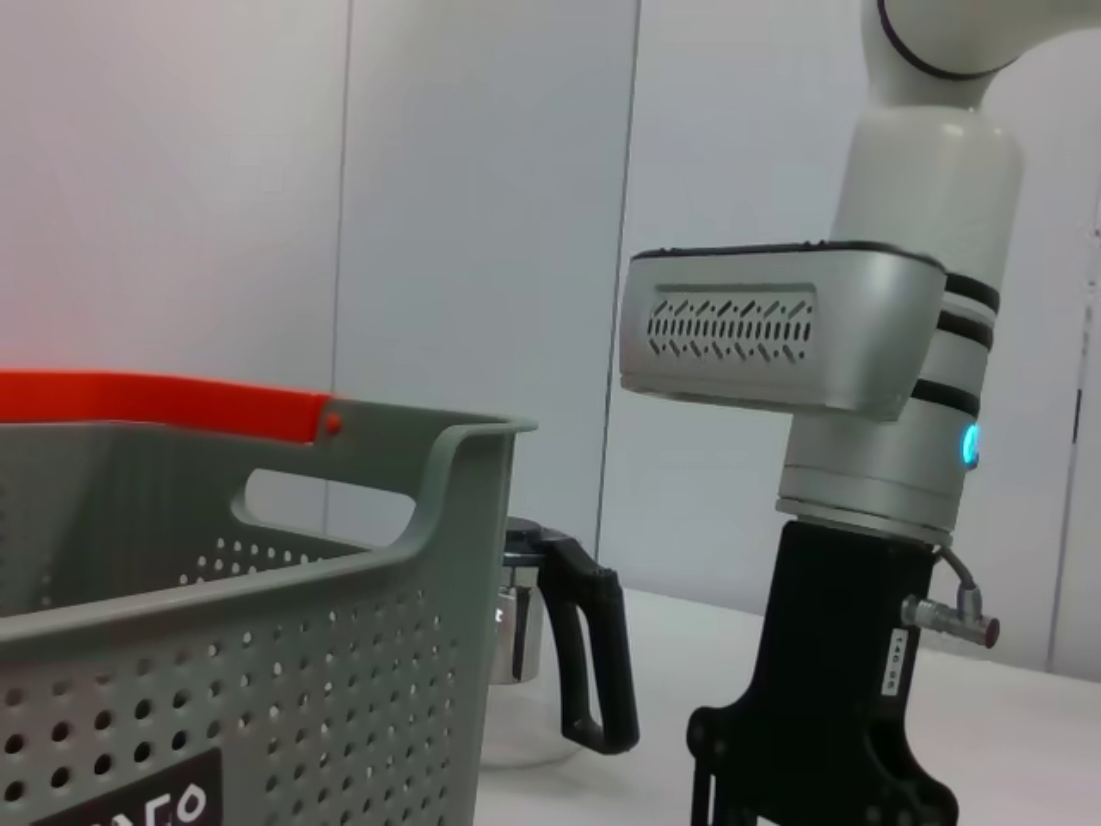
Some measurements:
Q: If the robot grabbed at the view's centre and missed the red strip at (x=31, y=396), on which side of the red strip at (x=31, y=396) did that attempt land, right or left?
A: right
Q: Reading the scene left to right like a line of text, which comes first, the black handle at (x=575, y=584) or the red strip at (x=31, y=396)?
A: the red strip
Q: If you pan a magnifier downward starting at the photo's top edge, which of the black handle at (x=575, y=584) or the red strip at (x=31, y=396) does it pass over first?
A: the red strip
